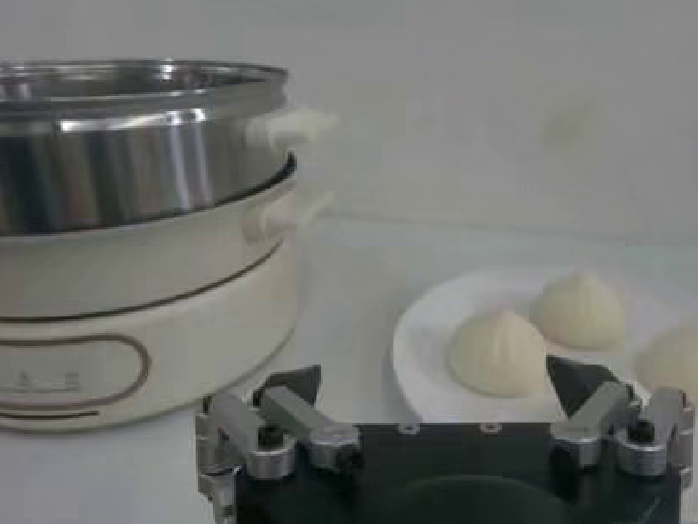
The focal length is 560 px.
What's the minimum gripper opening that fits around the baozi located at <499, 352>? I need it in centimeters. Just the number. 7.7
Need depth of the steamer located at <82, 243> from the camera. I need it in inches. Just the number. 12.8
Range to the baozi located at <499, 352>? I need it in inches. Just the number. 16.8
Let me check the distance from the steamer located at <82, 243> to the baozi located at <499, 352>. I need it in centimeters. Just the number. 28.9
